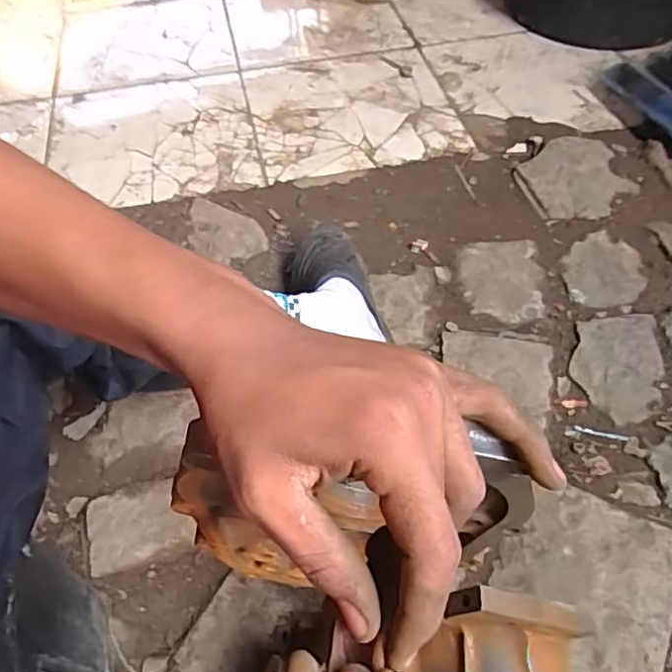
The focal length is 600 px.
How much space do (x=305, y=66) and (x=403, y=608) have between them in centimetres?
134.2

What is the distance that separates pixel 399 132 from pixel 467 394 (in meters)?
1.022

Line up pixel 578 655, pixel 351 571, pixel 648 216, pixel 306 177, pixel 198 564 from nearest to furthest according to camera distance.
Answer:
pixel 351 571 < pixel 578 655 < pixel 198 564 < pixel 648 216 < pixel 306 177

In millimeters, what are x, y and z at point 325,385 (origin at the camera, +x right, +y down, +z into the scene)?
(-4, 17, 212)

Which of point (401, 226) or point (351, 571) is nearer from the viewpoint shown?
point (351, 571)

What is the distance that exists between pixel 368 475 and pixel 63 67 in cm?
158.1

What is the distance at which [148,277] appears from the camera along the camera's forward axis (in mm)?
237

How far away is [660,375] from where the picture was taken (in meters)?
0.803

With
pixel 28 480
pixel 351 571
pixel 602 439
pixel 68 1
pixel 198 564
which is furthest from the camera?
pixel 68 1

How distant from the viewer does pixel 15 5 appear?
5.209ft

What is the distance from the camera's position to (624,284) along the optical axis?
90.1cm

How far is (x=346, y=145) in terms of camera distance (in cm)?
116.0

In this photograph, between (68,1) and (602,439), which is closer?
(602,439)

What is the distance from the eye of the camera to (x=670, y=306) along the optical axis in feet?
2.845

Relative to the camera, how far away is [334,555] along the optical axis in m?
0.210

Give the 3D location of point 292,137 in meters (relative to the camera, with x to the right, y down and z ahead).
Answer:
(-0.088, -0.388, 1.182)

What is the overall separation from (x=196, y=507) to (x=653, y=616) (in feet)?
1.751

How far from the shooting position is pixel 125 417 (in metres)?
0.790

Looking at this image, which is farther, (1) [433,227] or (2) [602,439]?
(1) [433,227]

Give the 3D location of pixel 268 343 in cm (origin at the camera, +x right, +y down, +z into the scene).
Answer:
(-2.6, 0.3, 22.9)

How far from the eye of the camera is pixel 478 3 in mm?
1461

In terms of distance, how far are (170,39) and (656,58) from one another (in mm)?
1051

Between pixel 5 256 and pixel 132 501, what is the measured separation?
1.742 feet
